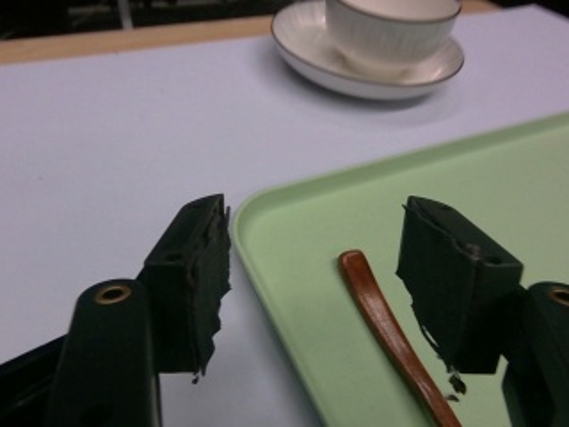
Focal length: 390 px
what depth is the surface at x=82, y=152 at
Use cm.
Roughly 26.3 cm from the viewpoint.
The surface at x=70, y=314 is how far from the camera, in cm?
I'd say 18.4 cm.
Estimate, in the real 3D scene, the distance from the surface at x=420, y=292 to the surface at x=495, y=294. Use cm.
Looks like 2.2 cm.
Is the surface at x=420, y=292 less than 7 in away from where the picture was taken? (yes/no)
Yes
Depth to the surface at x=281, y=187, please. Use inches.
Maybe 9.3 in.
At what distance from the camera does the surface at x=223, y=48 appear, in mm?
It's roughly 391 mm from the lens.
